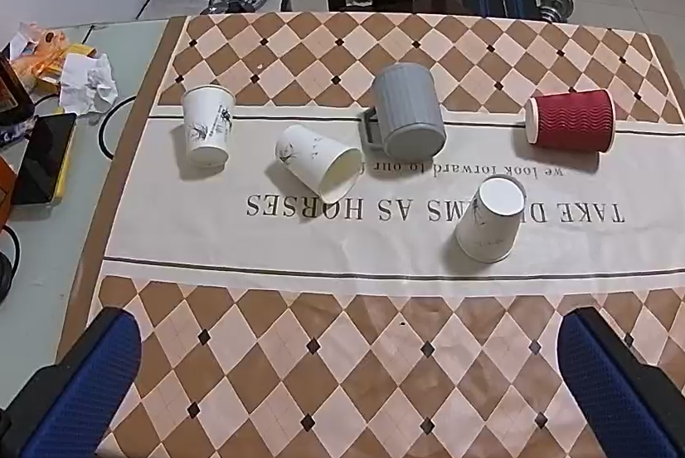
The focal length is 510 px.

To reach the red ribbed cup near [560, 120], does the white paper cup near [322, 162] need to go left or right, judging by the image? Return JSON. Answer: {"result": "right"}
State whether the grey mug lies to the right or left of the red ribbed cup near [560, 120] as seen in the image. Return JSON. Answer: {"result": "left"}
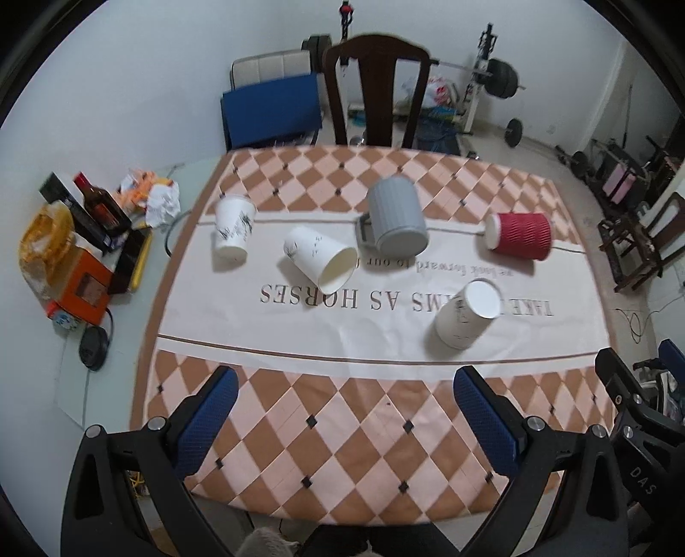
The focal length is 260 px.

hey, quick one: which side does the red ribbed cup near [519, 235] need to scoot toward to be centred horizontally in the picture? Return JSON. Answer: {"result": "left"}
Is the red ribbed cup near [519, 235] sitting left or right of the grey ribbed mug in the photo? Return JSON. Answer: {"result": "right"}
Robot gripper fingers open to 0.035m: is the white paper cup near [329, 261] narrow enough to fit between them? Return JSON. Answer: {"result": false}
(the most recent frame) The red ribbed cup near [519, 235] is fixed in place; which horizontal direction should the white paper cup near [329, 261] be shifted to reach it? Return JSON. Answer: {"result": "right"}
